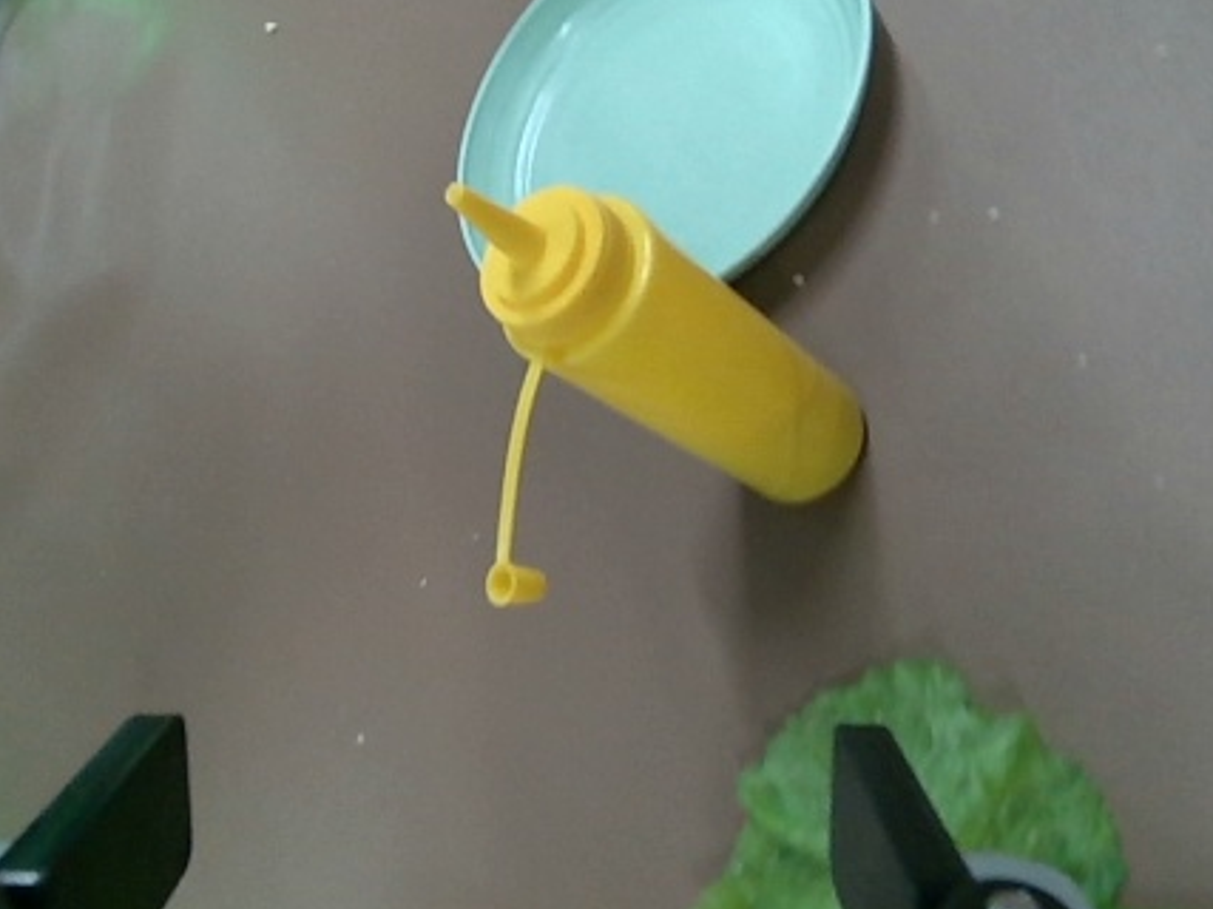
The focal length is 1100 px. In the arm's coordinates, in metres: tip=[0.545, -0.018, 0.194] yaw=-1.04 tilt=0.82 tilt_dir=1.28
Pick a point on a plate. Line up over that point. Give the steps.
Plate: pixel (683, 72)
Spot straight below the gripper: (960, 797)
Offset right in the image: about -0.072 m
Offset up in the image: about 0.290 m
Image right, in the arm's axes = (cos(yaw), sin(yaw)) = (cos(-1.04), sin(-1.04)) = (0.506, -0.862)
Image up, in the arm's axes = (-sin(yaw), cos(yaw)) = (0.862, 0.506)
Move = offset right * image right + offset up * image up = -0.072 * (0.506, -0.862) + 0.290 * (0.862, 0.506) = (0.214, 0.209) m
New position = tip + move = (0.545, -0.018) + (0.214, 0.209) = (0.759, 0.191) m
Length of the move = sqrt(0.214^2 + 0.209^2) = 0.299 m
Lined up already (within 0.02 m)? 0.299 >= 0.02, so no
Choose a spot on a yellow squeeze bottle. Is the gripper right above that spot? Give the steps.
Yellow squeeze bottle: pixel (595, 296)
Spot straight below the gripper: (960, 797)
Offset right in the image: about -0.022 m
Offset up in the image: about 0.106 m
Image right, in the arm's axes = (cos(yaw), sin(yaw)) = (cos(-1.04), sin(-1.04)) = (0.506, -0.862)
Image up, in the arm's axes = (-sin(yaw), cos(yaw)) = (0.862, 0.506)
Move = offset right * image right + offset up * image up = -0.022 * (0.506, -0.862) + 0.106 * (0.862, 0.506) = (0.080, 0.073) m
New position = tip + move = (0.545, -0.018) + (0.080, 0.073) = (0.625, 0.055) m
Length of the move = sqrt(0.080^2 + 0.073^2) = 0.108 m
Lined up (within 0.02 m)? 0.108 >= 0.02, so no
